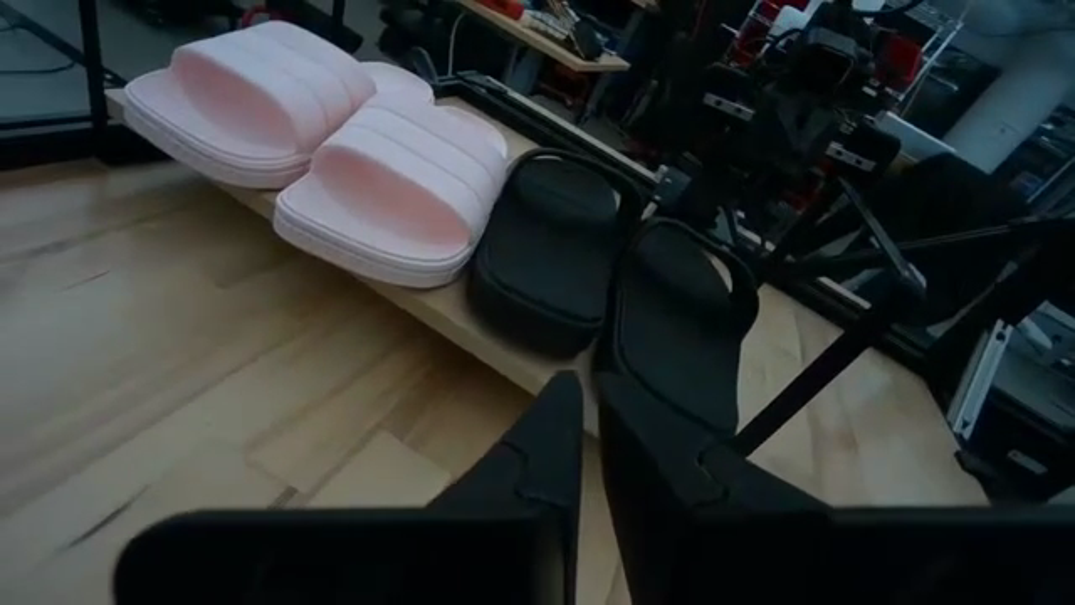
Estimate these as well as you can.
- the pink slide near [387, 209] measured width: 3.8in
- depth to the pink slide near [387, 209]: 11.4in
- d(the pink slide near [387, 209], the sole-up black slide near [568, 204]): 5.9in
